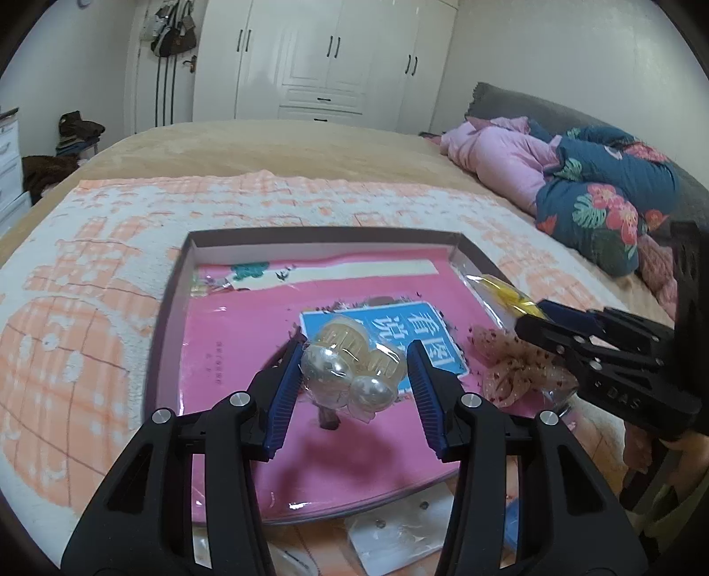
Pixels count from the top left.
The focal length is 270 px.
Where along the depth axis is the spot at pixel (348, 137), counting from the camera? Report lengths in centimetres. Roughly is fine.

104 cm

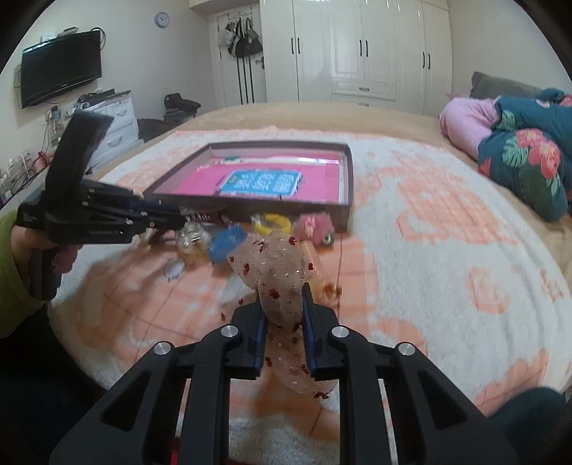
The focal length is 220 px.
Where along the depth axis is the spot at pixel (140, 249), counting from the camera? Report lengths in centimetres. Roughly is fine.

23 cm

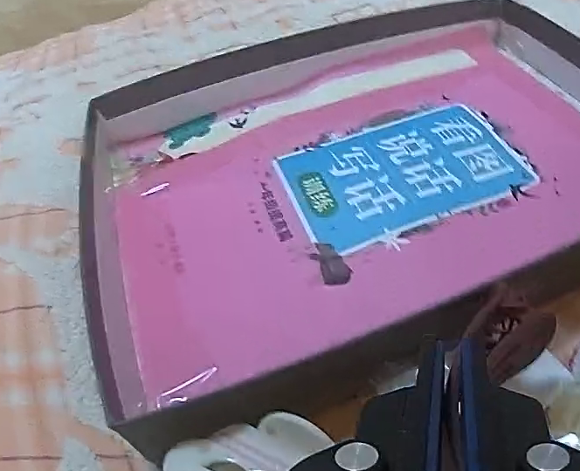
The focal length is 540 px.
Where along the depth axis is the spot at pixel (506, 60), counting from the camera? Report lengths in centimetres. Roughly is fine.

35 cm

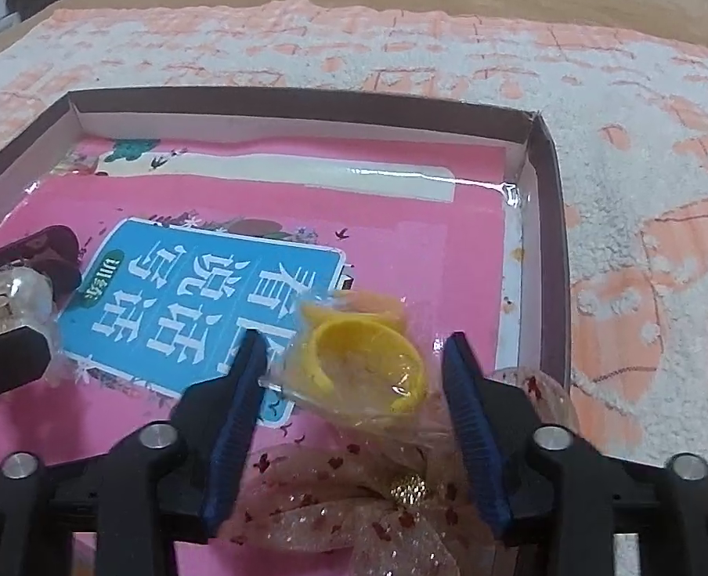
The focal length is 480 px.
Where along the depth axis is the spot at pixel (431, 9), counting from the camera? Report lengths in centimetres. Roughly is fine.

43 cm

